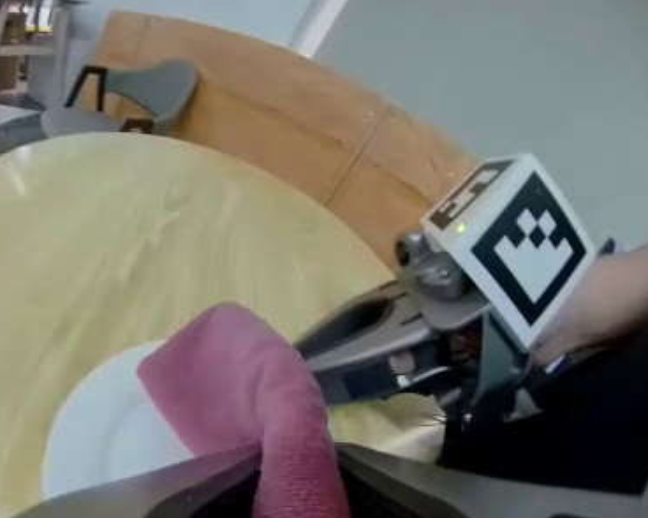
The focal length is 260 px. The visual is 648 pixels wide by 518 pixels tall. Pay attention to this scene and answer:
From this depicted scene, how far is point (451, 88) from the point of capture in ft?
3.063

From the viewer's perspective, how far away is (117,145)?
0.311m

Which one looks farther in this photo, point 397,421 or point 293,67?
point 293,67

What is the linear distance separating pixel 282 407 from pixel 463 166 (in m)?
0.951

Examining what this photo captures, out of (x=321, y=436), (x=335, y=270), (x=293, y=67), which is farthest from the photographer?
(x=293, y=67)

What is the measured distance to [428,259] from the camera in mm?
164

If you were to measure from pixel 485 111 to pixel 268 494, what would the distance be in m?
1.256

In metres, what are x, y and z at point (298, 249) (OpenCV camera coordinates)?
(-0.033, -0.013, 0.351)

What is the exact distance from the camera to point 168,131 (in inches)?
36.66

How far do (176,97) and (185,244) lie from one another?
106.6cm

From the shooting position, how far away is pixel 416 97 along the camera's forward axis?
0.982m

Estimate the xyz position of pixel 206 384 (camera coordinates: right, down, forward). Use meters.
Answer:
(-0.055, 0.059, 0.108)

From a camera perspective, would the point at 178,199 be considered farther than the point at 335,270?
No

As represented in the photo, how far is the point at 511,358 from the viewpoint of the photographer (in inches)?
4.86

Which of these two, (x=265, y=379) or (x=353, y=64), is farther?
(x=353, y=64)

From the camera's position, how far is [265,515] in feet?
0.166

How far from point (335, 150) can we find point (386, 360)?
0.902 metres

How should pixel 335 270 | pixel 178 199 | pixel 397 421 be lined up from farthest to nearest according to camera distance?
pixel 335 270, pixel 178 199, pixel 397 421

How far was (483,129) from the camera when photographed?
3.103 feet

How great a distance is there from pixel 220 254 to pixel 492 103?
116.4 cm

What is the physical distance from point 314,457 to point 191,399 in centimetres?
7.4

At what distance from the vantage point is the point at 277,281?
0.276 metres

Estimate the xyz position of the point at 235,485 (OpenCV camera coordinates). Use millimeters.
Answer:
(-25, 65, 56)
